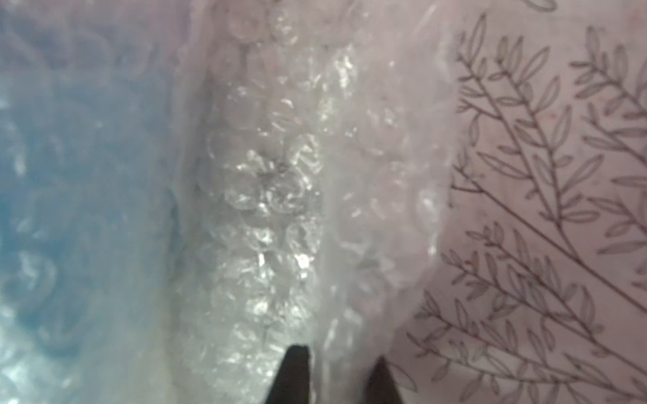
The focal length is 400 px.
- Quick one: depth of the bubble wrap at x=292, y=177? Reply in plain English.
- The z-distance from the camera to the bubble wrap at x=292, y=177 is 3.8 inches.
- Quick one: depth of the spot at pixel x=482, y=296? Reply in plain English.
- The z-distance from the camera to the spot at pixel x=482, y=296 is 3.4 inches.
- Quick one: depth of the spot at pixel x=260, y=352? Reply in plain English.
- The z-distance from the camera to the spot at pixel x=260, y=352 is 4.4 inches.
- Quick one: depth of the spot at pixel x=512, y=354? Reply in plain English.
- The z-distance from the camera to the spot at pixel x=512, y=354 is 3.5 inches.
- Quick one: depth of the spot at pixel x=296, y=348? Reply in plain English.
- The z-distance from the camera to the spot at pixel x=296, y=348 is 3.8 inches.
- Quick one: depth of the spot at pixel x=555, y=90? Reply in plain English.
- The z-distance from the camera to the spot at pixel x=555, y=90 is 2.7 inches.
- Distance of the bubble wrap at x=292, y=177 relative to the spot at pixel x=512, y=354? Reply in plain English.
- Going straight from the spot at pixel x=512, y=354 to the bubble wrap at x=292, y=177 covers 2.3 inches.
